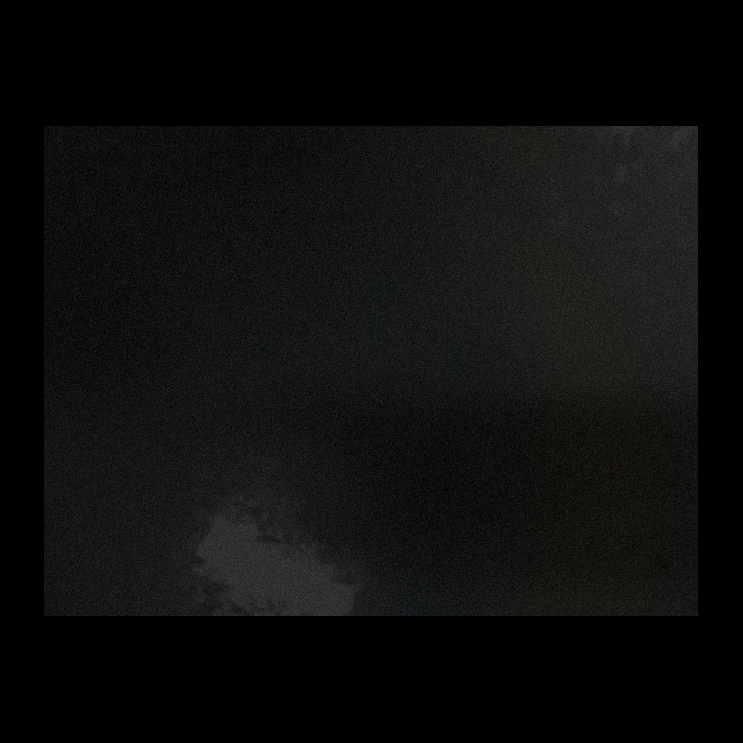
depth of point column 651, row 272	0.07 metres
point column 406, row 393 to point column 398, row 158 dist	0.02 metres
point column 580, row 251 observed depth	0.07 metres
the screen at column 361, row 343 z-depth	0.07 metres
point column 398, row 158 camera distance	0.07 metres
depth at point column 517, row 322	0.07 metres
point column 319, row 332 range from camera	0.07 metres
